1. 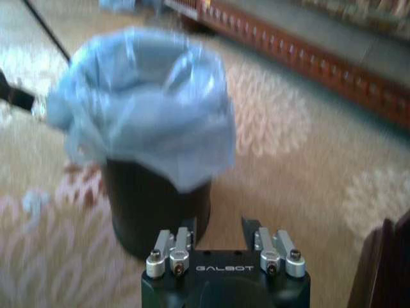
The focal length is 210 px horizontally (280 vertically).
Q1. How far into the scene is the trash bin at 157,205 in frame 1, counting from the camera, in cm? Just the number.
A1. 34.1

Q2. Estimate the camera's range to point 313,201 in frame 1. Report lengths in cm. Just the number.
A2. 54.4

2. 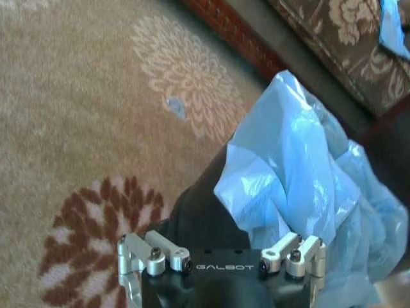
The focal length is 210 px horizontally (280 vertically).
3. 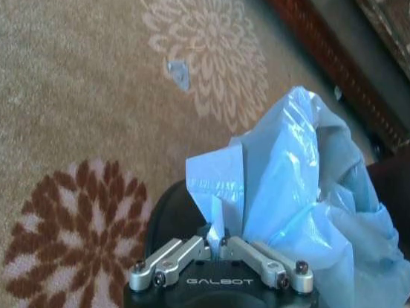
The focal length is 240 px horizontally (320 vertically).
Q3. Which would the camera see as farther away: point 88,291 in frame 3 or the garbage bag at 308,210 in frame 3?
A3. point 88,291 in frame 3

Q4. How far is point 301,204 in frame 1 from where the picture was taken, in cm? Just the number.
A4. 53.6

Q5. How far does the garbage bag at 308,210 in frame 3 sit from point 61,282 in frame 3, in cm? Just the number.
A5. 30.1

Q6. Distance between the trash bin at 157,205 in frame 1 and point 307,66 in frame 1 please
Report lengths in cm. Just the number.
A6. 65.9

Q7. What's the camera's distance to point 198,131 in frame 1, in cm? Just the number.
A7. 26.7

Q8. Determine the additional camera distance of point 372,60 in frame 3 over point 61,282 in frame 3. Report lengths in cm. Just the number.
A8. 54.6

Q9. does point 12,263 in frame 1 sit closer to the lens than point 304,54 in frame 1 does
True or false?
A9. true

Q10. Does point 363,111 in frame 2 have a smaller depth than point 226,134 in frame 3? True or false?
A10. false

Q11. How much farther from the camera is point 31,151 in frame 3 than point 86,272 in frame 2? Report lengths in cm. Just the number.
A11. 4.8

